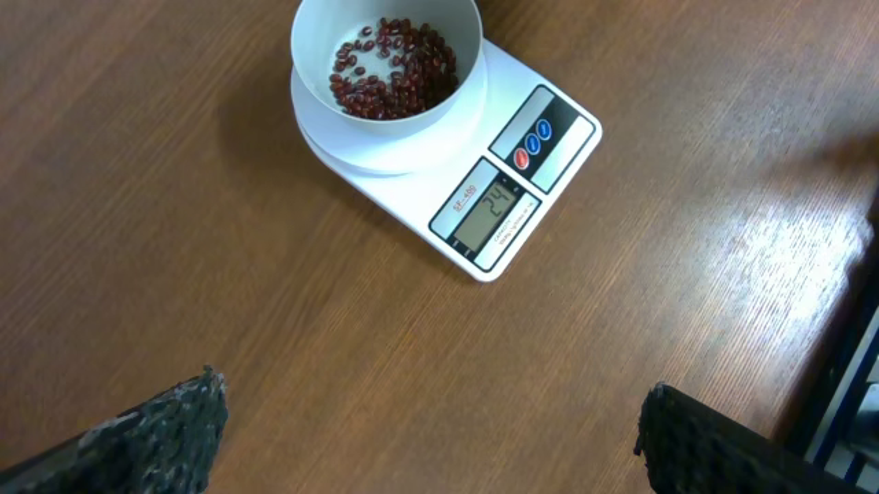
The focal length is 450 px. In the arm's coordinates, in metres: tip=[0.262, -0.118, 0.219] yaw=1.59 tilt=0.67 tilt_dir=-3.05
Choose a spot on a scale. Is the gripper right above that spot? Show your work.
Scale: pixel (469, 179)
Going straight down, the gripper lands at: (454, 363)
Error right in the image ≈ 0.011 m
Error up in the image ≈ 0.131 m
Image right, in the arm's axes = (cos(yaw), sin(yaw)) = (cos(1.59), sin(1.59)) = (-0.019, 1.000)
Image up, in the arm's axes = (-sin(yaw), cos(yaw)) = (-1.000, -0.019)
Move = error right × image right + error up × image up = 0.011 × (-0.019, 1.000) + 0.131 × (-1.000, -0.019) = (-0.131, 0.009) m
Target = tip + move = (0.262, -0.118) + (-0.131, 0.009) = (0.131, -0.109) m
Distance to move = √((-0.131)² + 0.009²) = 0.131 m
Lined up (within 0.02 m)? 0.131 ≥ 0.02, so no
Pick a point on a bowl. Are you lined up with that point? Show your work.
Bowl: pixel (331, 21)
Going straight down, the gripper lands at: (454, 363)
Error right in the image ≈ -0.085 m
Error up in the image ≈ 0.231 m
Image right, in the arm's axes = (cos(yaw), sin(yaw)) = (cos(1.59), sin(1.59)) = (-0.019, 1.000)
Image up, in the arm's axes = (-sin(yaw), cos(yaw)) = (-1.000, -0.019)
Move = error right × image right + error up × image up = -0.085 × (-0.019, 1.000) + 0.231 × (-1.000, -0.019) = (-0.229, -0.089) m
Target = tip + move = (0.262, -0.118) + (-0.229, -0.089) = (0.033, -0.207) m
Distance to move = √((-0.229)² + (-0.089)²) = 0.246 m
Lined up (within 0.02 m)? 0.246 ≥ 0.02, so no
